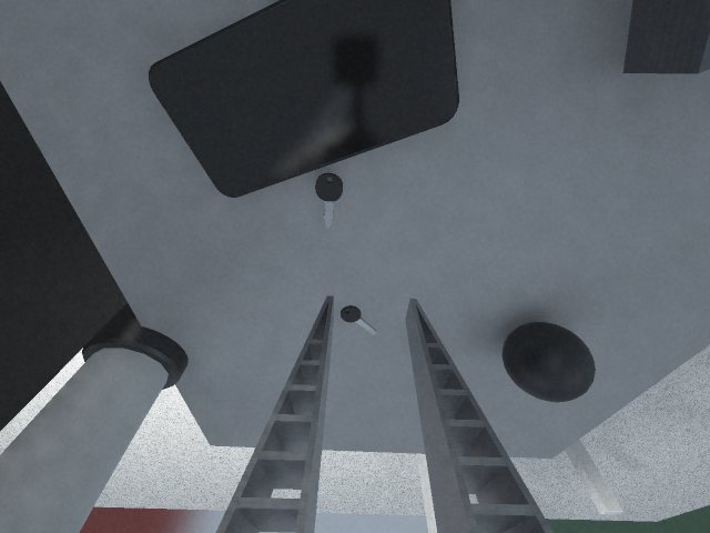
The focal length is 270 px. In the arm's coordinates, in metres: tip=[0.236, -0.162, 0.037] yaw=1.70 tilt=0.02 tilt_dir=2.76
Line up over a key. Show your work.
Key: at (328, 193)
Where the gripper would land: (365, 232)
Gap right in the image: about -0.026 m
Gap up in the image: about 0.031 m
Image right, in the arm's axes = (cos(yaw), sin(yaw)) = (cos(1.70), sin(1.70)) = (-0.129, 0.992)
Image up, in the arm's axes = (-sin(yaw), cos(yaw)) = (-0.992, -0.129)
Move = gap right * image right + gap up * image up = -0.026 * (-0.129, 0.992) + 0.031 * (-0.992, -0.129) = (-0.027, -0.030) m
Goal = tip + move = (0.236, -0.162) + (-0.027, -0.030) = (0.209, -0.192) m
Length of the move = sqrt((-0.027)^2 + (-0.030)^2) = 0.040 m
Lined up before the move (within 0.02 m)? 0.040 >= 0.02, so no
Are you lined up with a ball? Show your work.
Ball: at (548, 362)
Where the gripper would land: (365, 232)
Gap right in the image: about 0.146 m
Gap up in the image: about -0.084 m
Image right, in the arm's axes = (cos(yaw), sin(yaw)) = (cos(1.70), sin(1.70)) = (-0.129, 0.992)
Image up, in the arm's axes = (-sin(yaw), cos(yaw)) = (-0.992, -0.129)
Move = gap right * image right + gap up * image up = 0.146 * (-0.129, 0.992) + (-0.084) * (-0.992, -0.129) = (0.064, 0.156) m
Goal = tip + move = (0.236, -0.162) + (0.064, 0.156) = (0.300, -0.006) m
Length of the move = sqrt(0.064^2 + 0.156^2) = 0.169 m
Lined up (within 0.02 m)? 0.169 >= 0.02, so no
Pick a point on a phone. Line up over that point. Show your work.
Phone: at (310, 86)
Where the gripper would land: (365, 232)
Gap right in the image: about -0.035 m
Gap up in the image: about 0.090 m
Image right, in the arm's axes = (cos(yaw), sin(yaw)) = (cos(1.70), sin(1.70)) = (-0.129, 0.992)
Image up, in the arm's axes = (-sin(yaw), cos(yaw)) = (-0.992, -0.129)
Move = gap right * image right + gap up * image up = -0.035 * (-0.129, 0.992) + 0.090 * (-0.992, -0.129) = (-0.085, -0.046) m
Goal = tip + move = (0.236, -0.162) + (-0.085, -0.046) = (0.151, -0.208) m
Length of the move = sqrt((-0.085)^2 + (-0.046)^2) = 0.097 m
Lined up before the move (within 0.02 m)? 0.097 >= 0.02, so no
